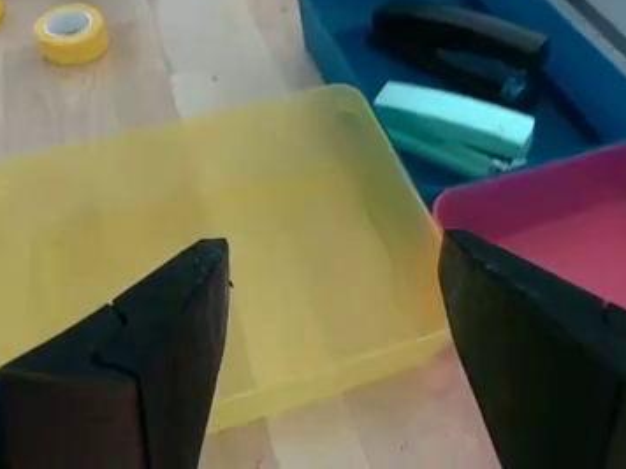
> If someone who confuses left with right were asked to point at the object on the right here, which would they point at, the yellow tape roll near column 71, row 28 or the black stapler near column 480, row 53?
the yellow tape roll
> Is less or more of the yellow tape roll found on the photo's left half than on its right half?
more
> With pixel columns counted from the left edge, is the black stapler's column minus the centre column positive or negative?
positive
